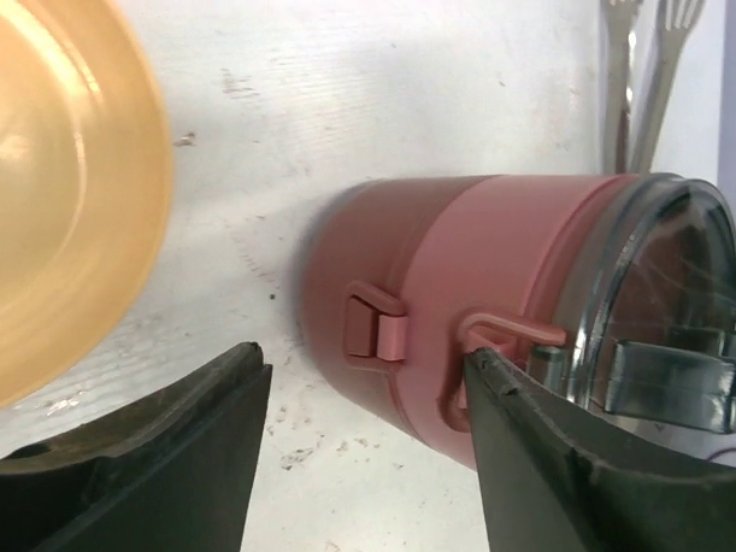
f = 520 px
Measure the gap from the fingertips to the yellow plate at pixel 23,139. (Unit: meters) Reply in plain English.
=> Straight-line range from the fingertips to the yellow plate: 0.170 m.
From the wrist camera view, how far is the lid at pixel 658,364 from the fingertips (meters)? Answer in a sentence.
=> The gap between the jaw tips and the lid at pixel 658,364 is about 0.093 m.
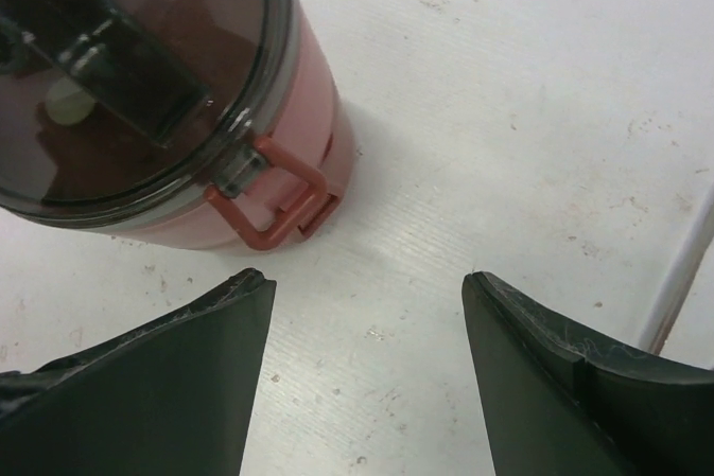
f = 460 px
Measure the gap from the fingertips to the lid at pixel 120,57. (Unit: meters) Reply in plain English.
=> Straight-line range from the fingertips to the lid at pixel 120,57: 0.099 m.
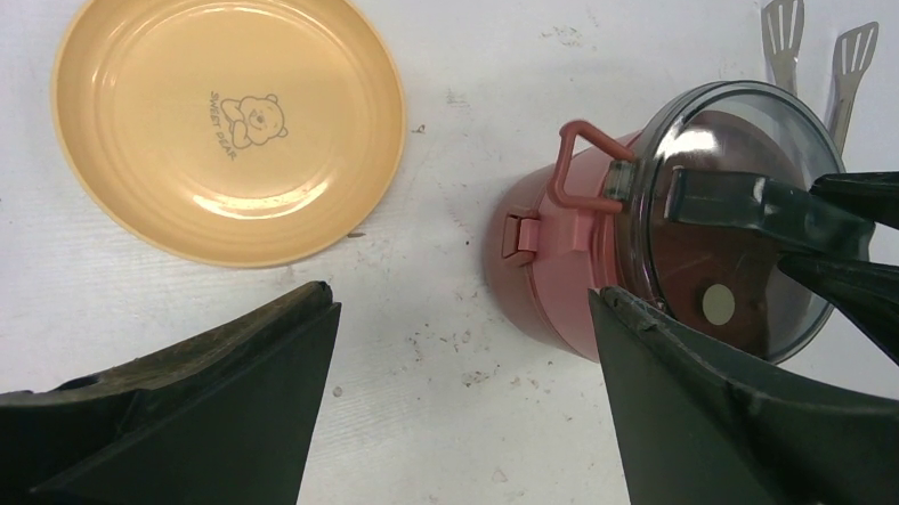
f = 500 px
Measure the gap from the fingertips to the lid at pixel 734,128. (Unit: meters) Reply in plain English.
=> Straight-line range from the fingertips to the lid at pixel 734,128: 0.174 m.
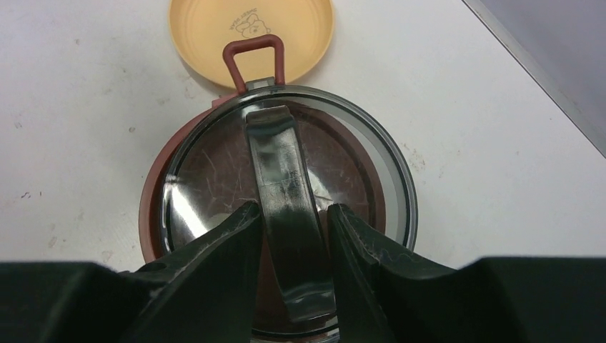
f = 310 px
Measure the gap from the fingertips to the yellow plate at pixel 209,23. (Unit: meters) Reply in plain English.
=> Straight-line range from the fingertips to the yellow plate: 0.336 m.
